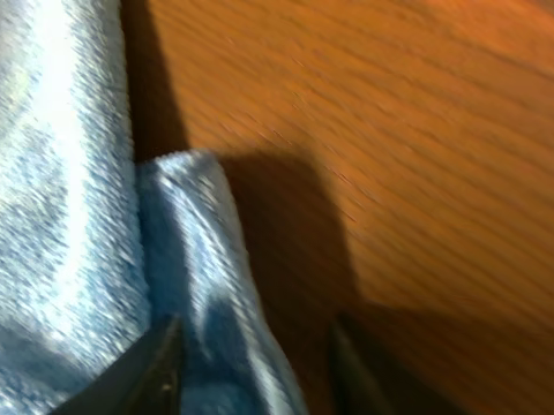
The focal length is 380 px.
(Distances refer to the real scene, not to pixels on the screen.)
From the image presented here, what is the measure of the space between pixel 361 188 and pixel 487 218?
31mm

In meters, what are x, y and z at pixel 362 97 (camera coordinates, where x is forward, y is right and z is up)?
(0.107, 0.024, 0.031)

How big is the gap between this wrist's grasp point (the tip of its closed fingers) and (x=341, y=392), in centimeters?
2.5

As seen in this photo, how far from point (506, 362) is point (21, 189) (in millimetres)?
157

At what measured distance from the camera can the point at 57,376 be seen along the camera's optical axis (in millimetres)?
110

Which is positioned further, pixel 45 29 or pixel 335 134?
pixel 45 29

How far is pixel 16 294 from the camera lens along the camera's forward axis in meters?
0.12

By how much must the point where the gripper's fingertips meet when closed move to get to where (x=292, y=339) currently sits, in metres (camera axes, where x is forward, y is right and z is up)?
(0.011, 0.011, -0.002)

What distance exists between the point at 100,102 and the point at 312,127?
0.223ft

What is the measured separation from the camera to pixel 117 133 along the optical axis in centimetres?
11.6

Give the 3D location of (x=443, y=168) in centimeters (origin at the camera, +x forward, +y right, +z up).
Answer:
(9.9, 4.3, 1.0)

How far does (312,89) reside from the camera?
11.1 cm

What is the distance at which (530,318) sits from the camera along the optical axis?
0.298 feet

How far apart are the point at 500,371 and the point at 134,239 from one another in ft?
0.33

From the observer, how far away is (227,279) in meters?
0.10

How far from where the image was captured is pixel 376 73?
0.349 ft

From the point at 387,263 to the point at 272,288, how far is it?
3.2cm

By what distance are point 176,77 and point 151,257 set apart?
6.1cm

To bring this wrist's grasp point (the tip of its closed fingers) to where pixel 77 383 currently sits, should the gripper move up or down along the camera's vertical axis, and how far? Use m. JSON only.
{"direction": "down", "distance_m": 0.018}

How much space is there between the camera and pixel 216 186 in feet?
0.34

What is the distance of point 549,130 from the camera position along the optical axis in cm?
9.4

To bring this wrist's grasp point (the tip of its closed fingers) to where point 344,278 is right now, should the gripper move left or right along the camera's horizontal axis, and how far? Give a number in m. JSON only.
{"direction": "right", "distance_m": 0.025}

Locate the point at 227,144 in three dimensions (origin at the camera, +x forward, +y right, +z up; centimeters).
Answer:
(11.7, -1.5, 2.0)

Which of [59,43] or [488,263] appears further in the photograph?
[59,43]

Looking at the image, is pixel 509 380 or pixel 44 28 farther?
pixel 44 28
